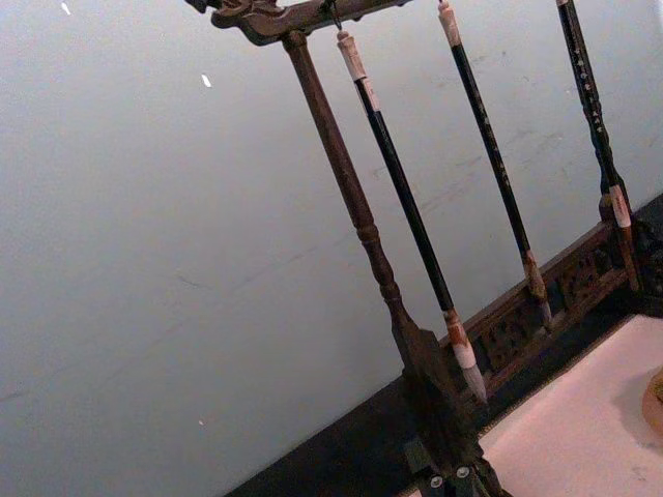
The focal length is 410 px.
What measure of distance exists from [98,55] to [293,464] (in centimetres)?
37.1

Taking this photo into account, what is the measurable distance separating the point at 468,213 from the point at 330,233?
0.166 m

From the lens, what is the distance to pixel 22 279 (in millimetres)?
331

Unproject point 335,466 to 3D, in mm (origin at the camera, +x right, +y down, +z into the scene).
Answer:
(2, 188, 341)

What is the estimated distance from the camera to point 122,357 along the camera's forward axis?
36.7 cm

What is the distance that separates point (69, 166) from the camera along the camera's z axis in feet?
1.078

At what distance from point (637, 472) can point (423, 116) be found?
337 millimetres

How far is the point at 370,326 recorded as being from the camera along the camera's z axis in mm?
443

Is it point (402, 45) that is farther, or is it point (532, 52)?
point (532, 52)

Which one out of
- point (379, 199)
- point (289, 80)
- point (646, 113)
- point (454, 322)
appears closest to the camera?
point (454, 322)

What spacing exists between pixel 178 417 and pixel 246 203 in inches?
8.57

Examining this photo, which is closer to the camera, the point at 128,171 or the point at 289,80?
the point at 128,171

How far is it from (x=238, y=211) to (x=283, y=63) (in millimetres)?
141

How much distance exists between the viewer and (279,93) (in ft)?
1.226

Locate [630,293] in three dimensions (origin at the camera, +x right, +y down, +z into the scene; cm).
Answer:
(23.5, 4.1, 32.0)

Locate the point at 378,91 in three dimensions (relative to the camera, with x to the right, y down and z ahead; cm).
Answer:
(4.5, -15.0, 40.6)

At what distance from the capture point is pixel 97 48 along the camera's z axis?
0.321m

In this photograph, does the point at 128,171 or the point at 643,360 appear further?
the point at 128,171

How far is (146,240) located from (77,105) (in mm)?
121

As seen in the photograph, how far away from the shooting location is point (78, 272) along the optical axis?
0.344 metres

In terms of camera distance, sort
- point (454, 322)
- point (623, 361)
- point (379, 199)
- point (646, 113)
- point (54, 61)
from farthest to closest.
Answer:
point (646, 113), point (379, 199), point (54, 61), point (623, 361), point (454, 322)

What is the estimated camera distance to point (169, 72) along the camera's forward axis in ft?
1.118

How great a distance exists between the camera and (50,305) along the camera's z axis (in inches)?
13.43
